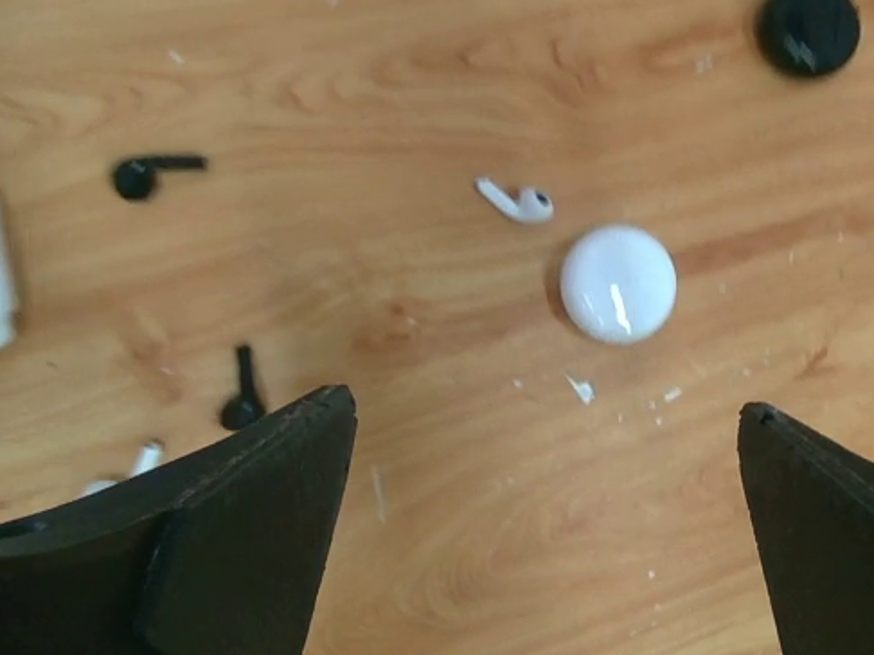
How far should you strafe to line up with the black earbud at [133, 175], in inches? Measured left/right from the fingertips, the black earbud at [133, 175] sits 6 in to the left.
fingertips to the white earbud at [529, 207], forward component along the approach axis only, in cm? The gripper's remaining advance to be level with the white earbud at [529, 207] is 14 cm.
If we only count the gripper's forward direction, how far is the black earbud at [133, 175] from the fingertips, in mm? Measured along the approach axis, the fingertips are short of the black earbud at [133, 175] by 118 mm.
